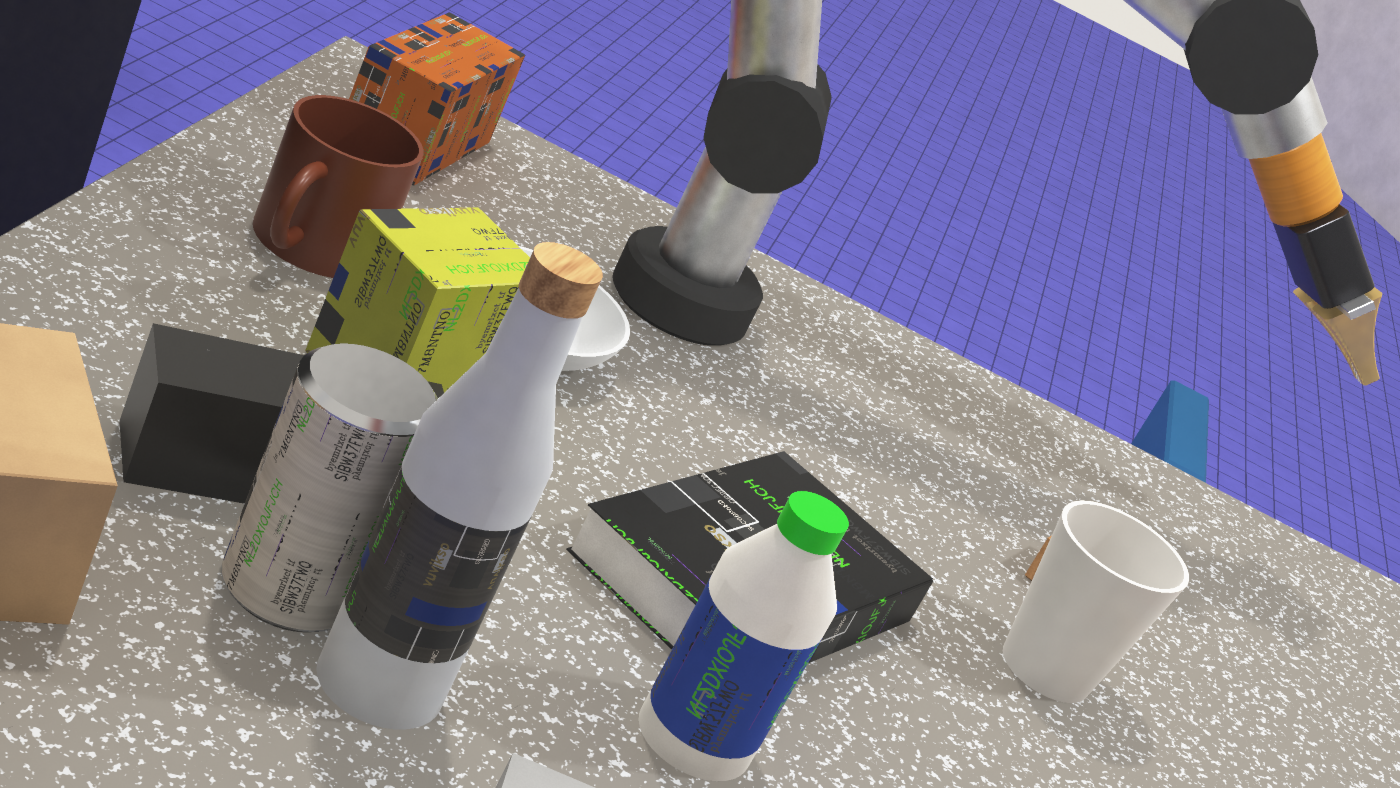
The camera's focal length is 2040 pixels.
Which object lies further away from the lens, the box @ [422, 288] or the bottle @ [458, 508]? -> My answer is the box.
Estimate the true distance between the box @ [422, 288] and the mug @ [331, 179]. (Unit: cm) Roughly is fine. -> Estimated: 15 cm.
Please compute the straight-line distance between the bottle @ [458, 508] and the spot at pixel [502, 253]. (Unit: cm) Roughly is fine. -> Straight line: 30 cm.
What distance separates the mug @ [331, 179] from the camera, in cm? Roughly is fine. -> About 118 cm from the camera.
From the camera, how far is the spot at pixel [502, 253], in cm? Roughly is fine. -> It's about 112 cm away.
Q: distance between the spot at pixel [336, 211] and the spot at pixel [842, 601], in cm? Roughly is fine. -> Roughly 38 cm in a straight line.
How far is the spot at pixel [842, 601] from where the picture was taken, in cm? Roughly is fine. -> Roughly 109 cm from the viewpoint.
